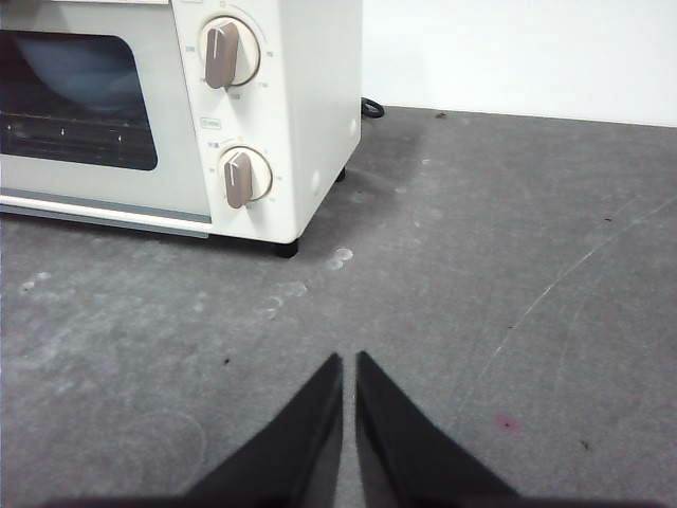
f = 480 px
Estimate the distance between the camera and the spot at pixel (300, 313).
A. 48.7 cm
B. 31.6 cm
B.

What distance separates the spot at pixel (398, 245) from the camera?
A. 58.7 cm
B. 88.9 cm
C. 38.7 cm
C.

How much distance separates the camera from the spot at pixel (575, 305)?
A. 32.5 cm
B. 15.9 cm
A.

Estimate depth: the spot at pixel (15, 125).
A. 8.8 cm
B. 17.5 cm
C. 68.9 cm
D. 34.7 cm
D.

